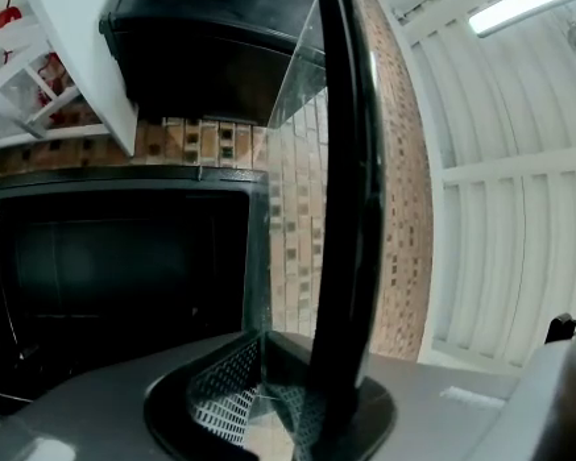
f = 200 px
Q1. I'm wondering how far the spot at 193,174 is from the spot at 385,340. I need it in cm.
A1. About 127.1 centimeters.

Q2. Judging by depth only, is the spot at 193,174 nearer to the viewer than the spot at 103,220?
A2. Yes.

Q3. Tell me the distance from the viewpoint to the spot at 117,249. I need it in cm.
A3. About 40.8 centimeters.

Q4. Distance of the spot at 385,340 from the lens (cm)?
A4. About 102.6 centimeters.

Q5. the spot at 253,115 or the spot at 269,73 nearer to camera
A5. The spot at 269,73.

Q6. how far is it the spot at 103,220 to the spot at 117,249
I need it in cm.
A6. About 8.7 centimeters.

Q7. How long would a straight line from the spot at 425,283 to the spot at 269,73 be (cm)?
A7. About 146.6 centimeters.

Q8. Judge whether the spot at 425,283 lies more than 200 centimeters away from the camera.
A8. No.

